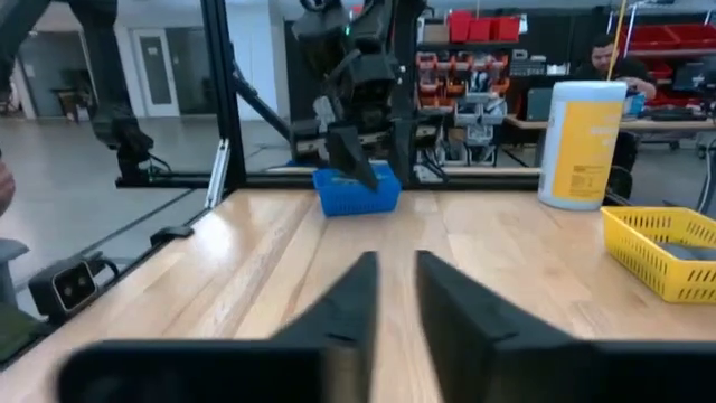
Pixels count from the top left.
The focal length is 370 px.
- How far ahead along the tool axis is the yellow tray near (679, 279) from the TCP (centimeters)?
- About 23.0 cm.
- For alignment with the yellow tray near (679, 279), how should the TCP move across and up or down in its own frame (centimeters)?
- 32.2 cm right, 15.0 cm down.
